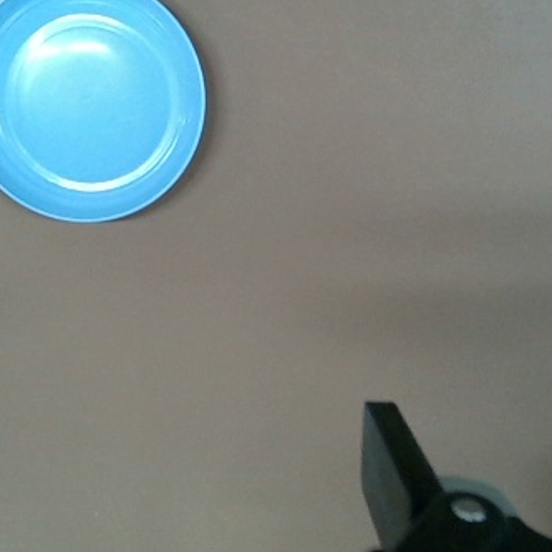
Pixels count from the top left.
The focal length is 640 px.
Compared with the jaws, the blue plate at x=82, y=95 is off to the left.
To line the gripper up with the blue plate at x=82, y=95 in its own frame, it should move 10.2 centimeters to the left and 8.9 centimeters up.
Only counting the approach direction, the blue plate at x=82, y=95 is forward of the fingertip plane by 38.1 centimeters.
